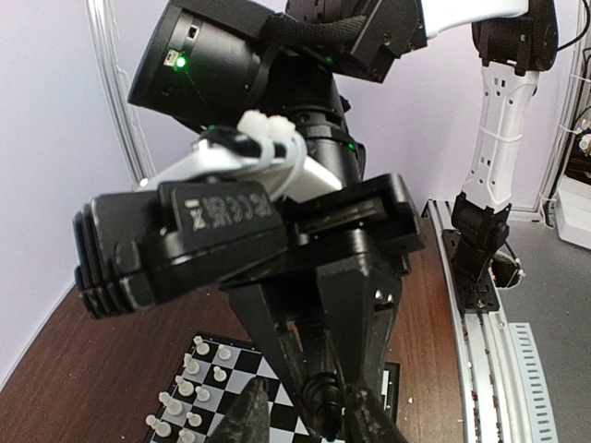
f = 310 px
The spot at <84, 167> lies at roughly 57 cm from the camera.
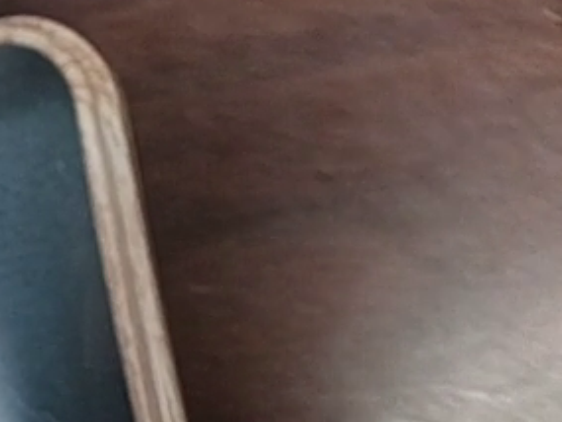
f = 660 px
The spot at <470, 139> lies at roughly 9 cm from the camera.
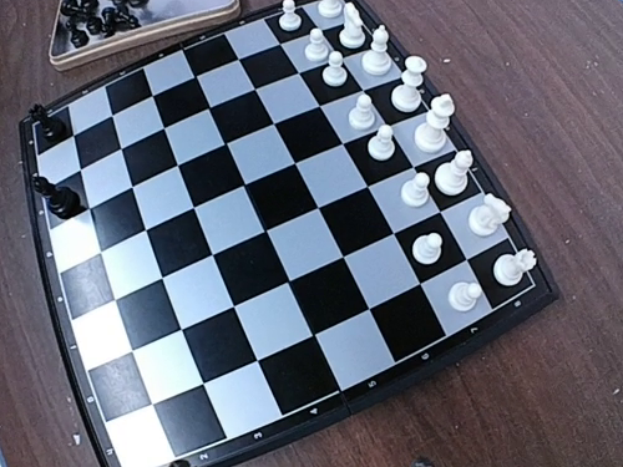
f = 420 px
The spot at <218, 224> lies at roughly 24 cm from the camera.
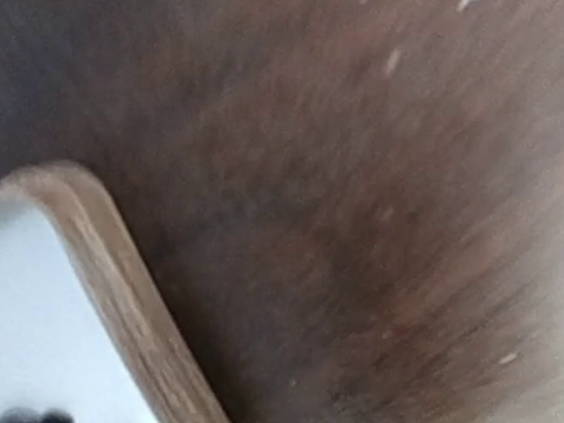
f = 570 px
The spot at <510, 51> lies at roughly 8 cm from the camera.
